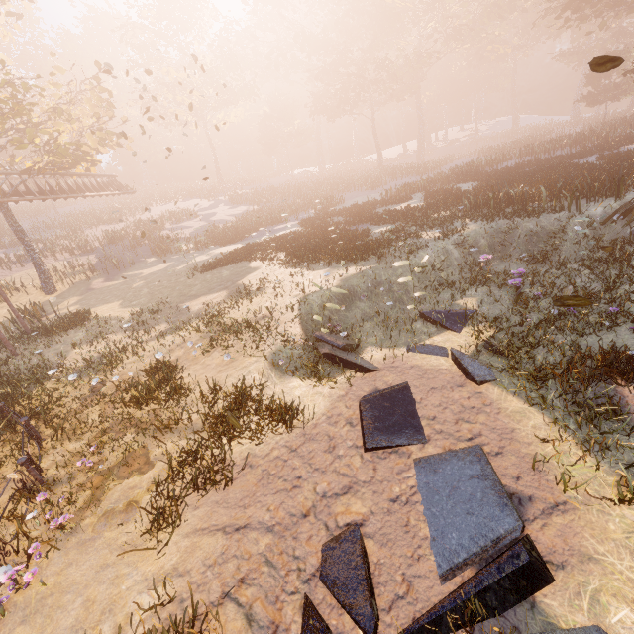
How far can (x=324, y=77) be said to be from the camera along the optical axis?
151ft

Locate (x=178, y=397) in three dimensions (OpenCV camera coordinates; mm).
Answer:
(-3484, 2036, 7992)

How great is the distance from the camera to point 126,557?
15.0 ft

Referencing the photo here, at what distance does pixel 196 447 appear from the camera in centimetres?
621

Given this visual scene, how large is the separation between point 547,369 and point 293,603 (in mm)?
5972

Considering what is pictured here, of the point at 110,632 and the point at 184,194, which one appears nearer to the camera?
the point at 110,632

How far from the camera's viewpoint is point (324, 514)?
15.7 ft

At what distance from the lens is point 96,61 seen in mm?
18875

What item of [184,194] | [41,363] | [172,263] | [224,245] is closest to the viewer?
[41,363]

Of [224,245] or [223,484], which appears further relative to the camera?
[224,245]

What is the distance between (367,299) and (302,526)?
7.25 meters

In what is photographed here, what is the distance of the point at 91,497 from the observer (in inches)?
228

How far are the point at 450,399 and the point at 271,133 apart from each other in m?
60.2

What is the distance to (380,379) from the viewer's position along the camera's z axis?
7301mm

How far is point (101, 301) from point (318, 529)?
63.2ft

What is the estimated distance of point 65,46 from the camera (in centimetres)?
6191

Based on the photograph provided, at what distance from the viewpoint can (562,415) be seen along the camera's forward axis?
209 inches

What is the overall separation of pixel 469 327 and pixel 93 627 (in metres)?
8.83

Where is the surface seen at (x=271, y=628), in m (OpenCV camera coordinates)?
(-0.52, 3.58, 3.65)

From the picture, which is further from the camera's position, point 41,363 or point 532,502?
point 41,363

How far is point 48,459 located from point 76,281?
22.1 metres

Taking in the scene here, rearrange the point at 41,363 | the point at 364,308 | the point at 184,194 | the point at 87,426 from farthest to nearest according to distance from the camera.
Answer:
the point at 184,194 > the point at 41,363 > the point at 364,308 > the point at 87,426

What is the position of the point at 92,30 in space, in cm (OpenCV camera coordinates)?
(-5291, -6763, 7475)
